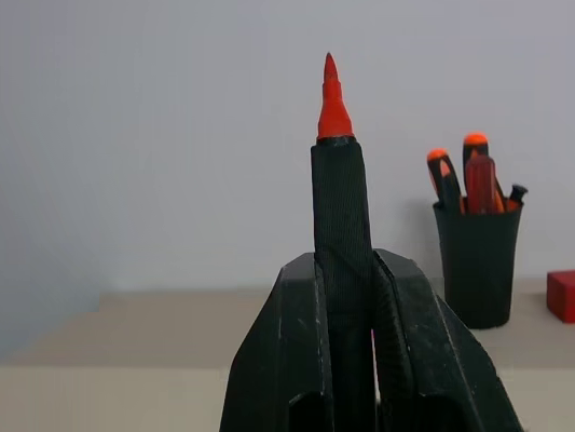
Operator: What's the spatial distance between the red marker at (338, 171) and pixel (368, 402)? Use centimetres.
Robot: 4.9 cm
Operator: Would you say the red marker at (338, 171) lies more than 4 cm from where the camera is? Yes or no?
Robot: Yes
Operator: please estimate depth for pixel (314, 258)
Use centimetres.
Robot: 9.4 cm
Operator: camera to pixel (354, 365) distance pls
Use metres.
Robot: 0.081 m
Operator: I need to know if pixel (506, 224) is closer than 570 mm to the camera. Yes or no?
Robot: Yes
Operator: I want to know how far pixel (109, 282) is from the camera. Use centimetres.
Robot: 59.4 cm
